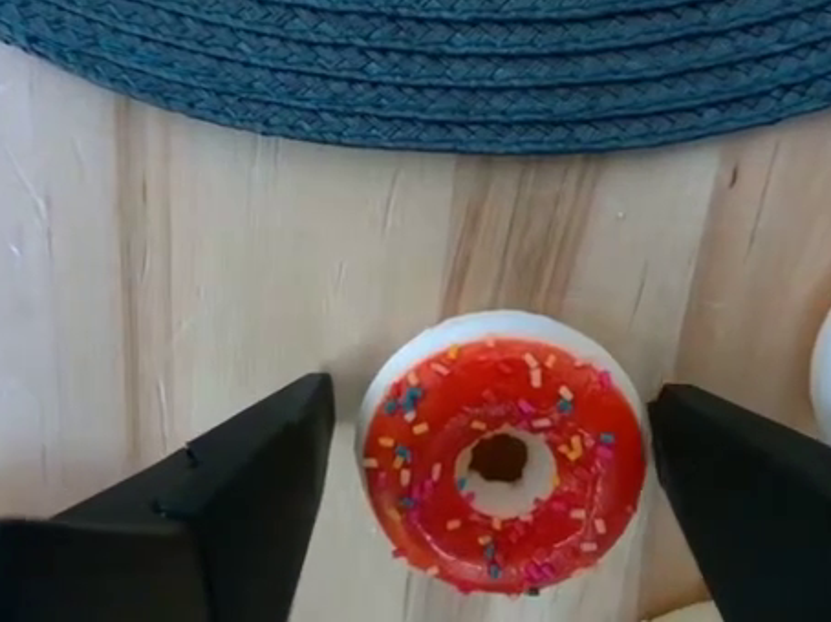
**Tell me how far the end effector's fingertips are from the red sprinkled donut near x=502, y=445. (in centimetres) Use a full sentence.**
The straight-line distance between the gripper tips and the red sprinkled donut near x=502, y=445 is 1.0 cm.

